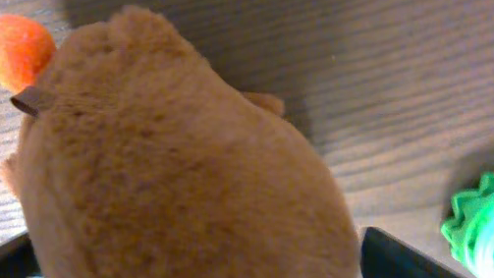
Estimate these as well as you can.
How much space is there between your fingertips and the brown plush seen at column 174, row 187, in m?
0.031 meters
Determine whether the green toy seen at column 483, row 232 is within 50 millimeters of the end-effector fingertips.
no
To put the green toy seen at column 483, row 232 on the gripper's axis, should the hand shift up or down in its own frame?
down
